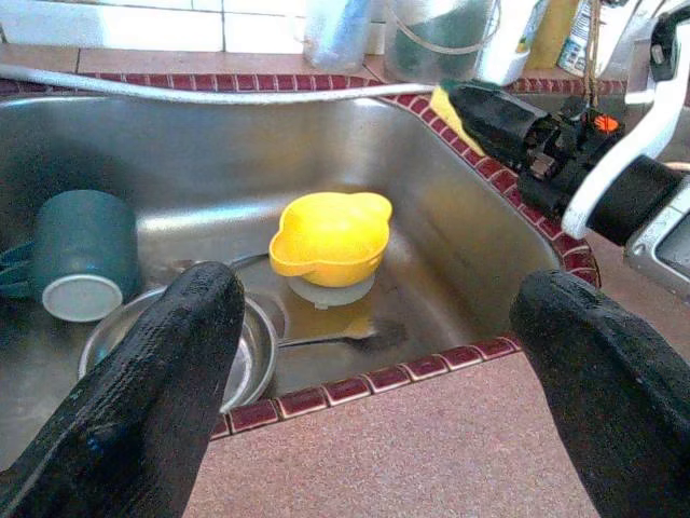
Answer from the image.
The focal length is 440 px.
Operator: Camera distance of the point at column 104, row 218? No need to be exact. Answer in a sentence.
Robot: Its depth is about 366 millimetres.
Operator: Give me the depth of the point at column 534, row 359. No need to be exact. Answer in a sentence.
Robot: The depth is 93 millimetres.
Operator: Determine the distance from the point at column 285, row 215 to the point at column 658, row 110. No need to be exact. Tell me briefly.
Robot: Estimated: 296 millimetres.
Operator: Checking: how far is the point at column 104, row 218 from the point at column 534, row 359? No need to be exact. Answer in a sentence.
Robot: My estimate is 372 millimetres.
